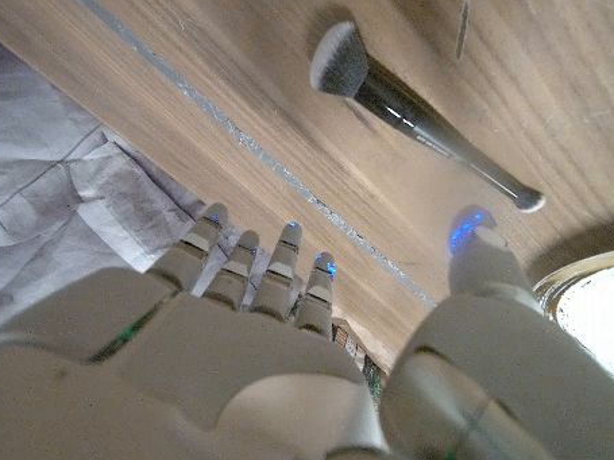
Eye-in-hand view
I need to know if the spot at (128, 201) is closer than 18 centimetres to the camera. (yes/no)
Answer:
No
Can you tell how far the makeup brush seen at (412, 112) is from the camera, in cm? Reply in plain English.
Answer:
Seen from the camera, the makeup brush seen at (412, 112) lies at a depth of 17.5 centimetres.
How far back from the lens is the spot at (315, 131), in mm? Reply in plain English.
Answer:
Along the camera's viewing axis, the spot at (315, 131) is 231 millimetres out.
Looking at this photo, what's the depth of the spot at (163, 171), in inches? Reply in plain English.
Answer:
The depth of the spot at (163, 171) is 18.7 inches.
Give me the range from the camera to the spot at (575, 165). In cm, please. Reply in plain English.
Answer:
The camera sees the spot at (575, 165) at a depth of 16.0 centimetres.
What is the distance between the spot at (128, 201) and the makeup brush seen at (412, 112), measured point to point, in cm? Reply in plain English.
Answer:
The makeup brush seen at (412, 112) lies at a distance from the spot at (128, 201) of about 43.7 centimetres.
